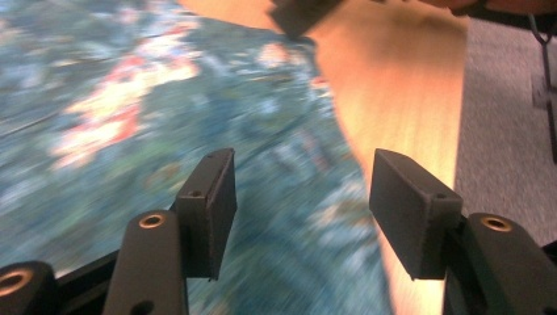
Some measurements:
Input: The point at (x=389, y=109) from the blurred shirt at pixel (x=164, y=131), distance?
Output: 13.8 cm
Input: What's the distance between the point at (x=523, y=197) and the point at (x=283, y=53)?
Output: 101.0 cm
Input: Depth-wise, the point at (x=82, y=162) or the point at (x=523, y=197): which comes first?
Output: the point at (x=82, y=162)
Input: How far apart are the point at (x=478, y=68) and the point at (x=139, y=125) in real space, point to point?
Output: 136.4 cm
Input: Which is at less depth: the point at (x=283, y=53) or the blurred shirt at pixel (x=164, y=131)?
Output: the blurred shirt at pixel (x=164, y=131)
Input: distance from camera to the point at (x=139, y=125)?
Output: 16.5 cm
